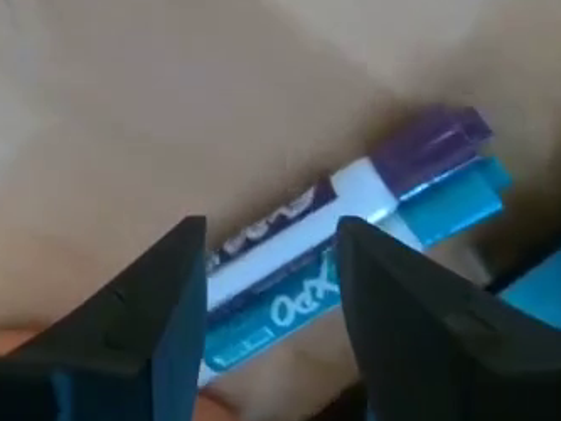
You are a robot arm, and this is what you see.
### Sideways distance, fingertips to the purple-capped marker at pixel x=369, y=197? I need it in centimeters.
Right 2.6 centimeters.

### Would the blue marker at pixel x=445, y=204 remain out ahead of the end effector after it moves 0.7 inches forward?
Yes.

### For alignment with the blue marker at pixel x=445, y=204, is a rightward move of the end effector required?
Yes.

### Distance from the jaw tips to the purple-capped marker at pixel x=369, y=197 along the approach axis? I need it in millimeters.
Approximately 37 millimeters.

